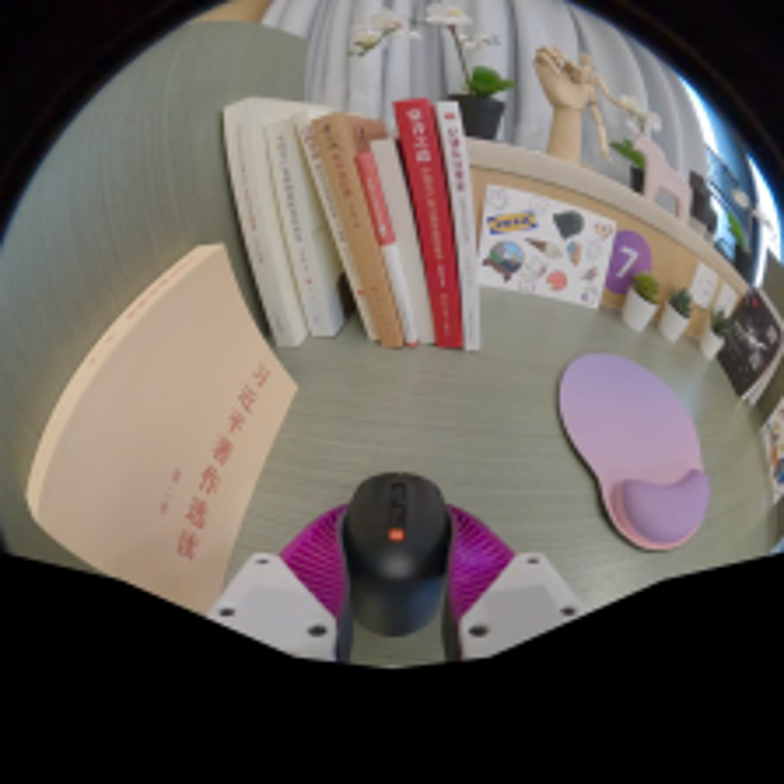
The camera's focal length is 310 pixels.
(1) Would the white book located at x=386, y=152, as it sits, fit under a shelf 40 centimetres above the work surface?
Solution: Yes.
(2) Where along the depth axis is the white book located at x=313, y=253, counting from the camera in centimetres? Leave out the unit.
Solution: 25.3
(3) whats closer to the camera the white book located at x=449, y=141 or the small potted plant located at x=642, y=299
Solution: white book
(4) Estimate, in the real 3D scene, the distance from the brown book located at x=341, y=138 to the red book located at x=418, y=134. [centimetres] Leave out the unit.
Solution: 5.8
